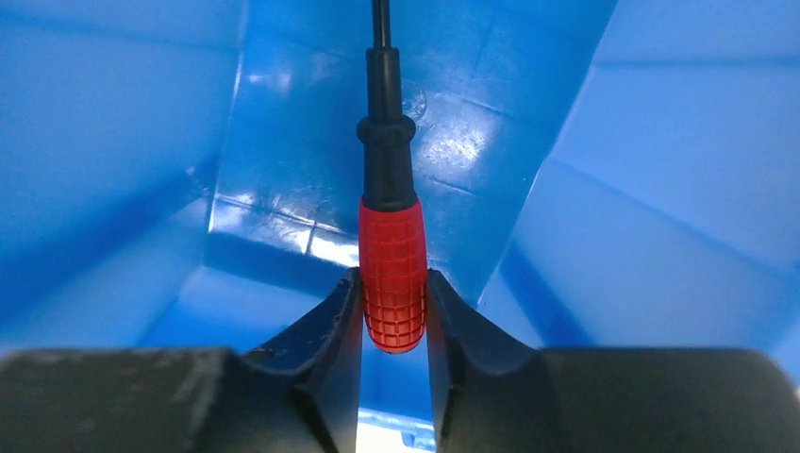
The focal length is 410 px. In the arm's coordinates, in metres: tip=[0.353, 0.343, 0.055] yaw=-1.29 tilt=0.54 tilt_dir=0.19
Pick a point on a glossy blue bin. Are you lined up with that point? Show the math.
Glossy blue bin: pixel (659, 189)
Spot straight below the gripper: (397, 278)
Offset right in the picture: about 0.071 m
Offset up in the picture: about 0.040 m
Picture right, in the arm's axes = (cos(yaw), sin(yaw)) = (cos(-1.29), sin(-1.29)) = (0.277, -0.961)
Picture up, in the arm's axes = (-sin(yaw), cos(yaw)) = (0.961, 0.277)
Move = offset right * picture right + offset up * picture up = 0.071 * (0.277, -0.961) + 0.040 * (0.961, 0.277) = (0.058, -0.057) m
Goal = tip + move = (0.353, 0.343) + (0.058, -0.057) = (0.411, 0.286) m
Distance to move = sqrt(0.058^2 + (-0.057)^2) = 0.081 m
Lined up (within 0.02 m)? 0.081 >= 0.02, so no
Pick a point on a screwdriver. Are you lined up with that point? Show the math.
Screwdriver: pixel (388, 184)
Spot straight below the gripper: (397, 278)
Offset right in the picture: about -0.003 m
Offset up in the picture: about 0.039 m
Picture right, in the arm's axes = (cos(yaw), sin(yaw)) = (cos(-1.29), sin(-1.29)) = (0.277, -0.961)
Picture up, in the arm's axes = (-sin(yaw), cos(yaw)) = (0.961, 0.277)
Move = offset right * picture right + offset up * picture up = -0.003 * (0.277, -0.961) + 0.039 * (0.961, 0.277) = (0.037, 0.014) m
Goal = tip + move = (0.353, 0.343) + (0.037, 0.014) = (0.390, 0.357) m
Distance to move = sqrt(0.037^2 + 0.014^2) = 0.040 m
Lined up (within 0.02 m)? 0.040 >= 0.02, so no
